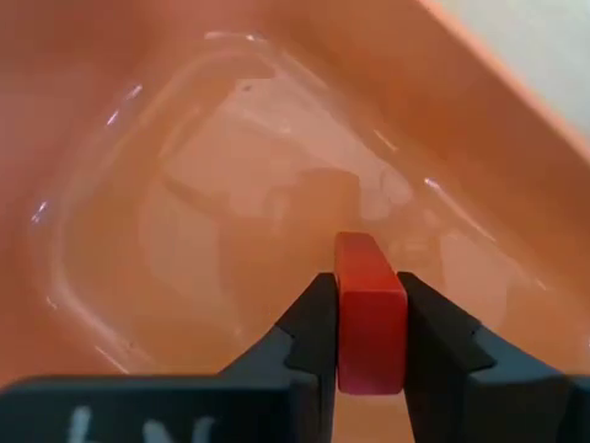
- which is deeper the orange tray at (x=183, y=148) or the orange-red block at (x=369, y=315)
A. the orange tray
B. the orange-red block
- A. the orange tray
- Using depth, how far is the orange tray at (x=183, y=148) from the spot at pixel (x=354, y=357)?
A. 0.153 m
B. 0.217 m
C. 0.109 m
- C. 0.109 m
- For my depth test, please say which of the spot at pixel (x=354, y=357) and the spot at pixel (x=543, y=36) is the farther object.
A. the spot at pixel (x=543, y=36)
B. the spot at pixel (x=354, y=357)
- A. the spot at pixel (x=543, y=36)
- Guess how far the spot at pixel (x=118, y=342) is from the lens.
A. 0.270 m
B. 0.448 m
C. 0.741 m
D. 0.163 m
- D. 0.163 m
